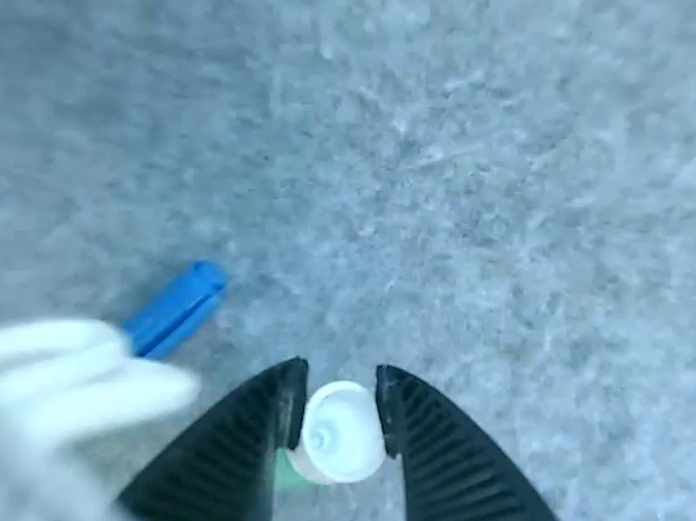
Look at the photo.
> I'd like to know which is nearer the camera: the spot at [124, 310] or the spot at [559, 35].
the spot at [559, 35]
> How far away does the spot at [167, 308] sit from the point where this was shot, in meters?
0.160 meters
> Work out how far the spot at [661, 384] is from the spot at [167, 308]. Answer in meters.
0.148 meters
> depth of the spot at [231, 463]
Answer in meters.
0.095 meters
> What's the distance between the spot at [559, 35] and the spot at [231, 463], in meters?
0.120 meters
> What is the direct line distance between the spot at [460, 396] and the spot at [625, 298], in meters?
0.057 meters
